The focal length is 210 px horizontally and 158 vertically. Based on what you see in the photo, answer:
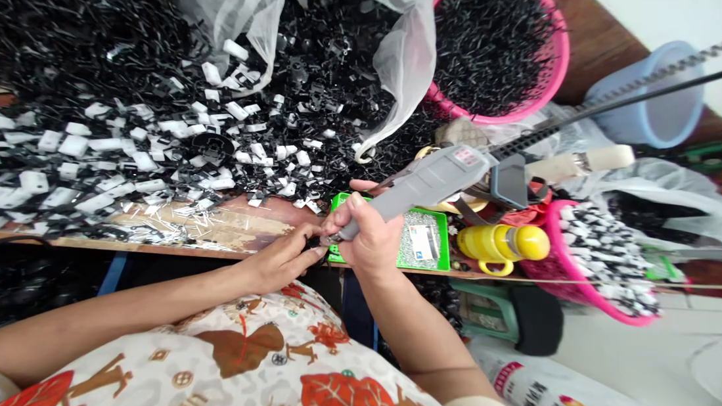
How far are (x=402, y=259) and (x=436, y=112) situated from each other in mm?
391

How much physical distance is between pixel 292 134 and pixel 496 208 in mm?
449

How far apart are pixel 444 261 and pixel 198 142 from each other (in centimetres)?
49.3

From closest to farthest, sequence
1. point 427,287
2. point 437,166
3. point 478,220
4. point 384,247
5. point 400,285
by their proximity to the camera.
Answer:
point 437,166 → point 384,247 → point 400,285 → point 478,220 → point 427,287

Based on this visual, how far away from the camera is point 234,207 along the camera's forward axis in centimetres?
29.5

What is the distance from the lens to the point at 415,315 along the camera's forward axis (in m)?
0.244

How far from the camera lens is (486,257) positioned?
1.537 ft

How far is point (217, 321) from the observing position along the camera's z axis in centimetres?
18.6

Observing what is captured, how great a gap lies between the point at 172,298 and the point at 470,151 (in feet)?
1.042

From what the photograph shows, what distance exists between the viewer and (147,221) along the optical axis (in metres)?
0.232

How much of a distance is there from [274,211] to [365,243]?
7.82 inches

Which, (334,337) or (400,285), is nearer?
(334,337)

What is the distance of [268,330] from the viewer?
0.186 m

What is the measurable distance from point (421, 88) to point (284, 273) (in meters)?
0.401

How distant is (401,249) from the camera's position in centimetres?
41.7

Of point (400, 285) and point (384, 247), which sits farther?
point (400, 285)

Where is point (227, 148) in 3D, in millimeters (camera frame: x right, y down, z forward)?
(-188, -102, 264)

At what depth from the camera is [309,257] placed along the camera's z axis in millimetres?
245

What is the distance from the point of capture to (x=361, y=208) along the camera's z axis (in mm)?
192

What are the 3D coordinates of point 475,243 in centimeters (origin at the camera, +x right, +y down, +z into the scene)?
(23.0, 11.1, 47.1)

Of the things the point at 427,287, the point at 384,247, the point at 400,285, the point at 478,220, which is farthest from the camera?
the point at 427,287

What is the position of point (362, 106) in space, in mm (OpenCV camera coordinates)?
(1, -247, 403)
